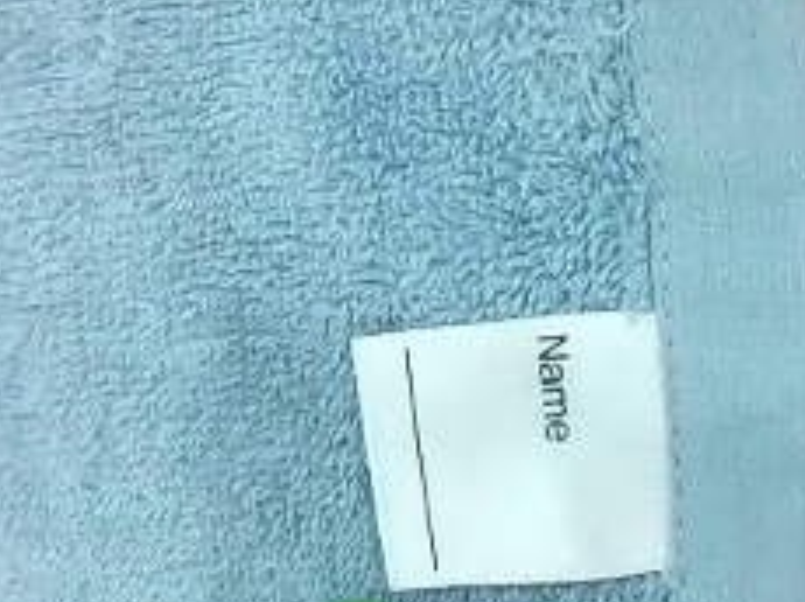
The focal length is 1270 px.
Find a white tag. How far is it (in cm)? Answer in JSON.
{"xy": [512, 453], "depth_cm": 14.0}
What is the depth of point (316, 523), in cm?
14.6
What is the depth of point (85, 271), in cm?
14.2
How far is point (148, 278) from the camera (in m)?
0.142
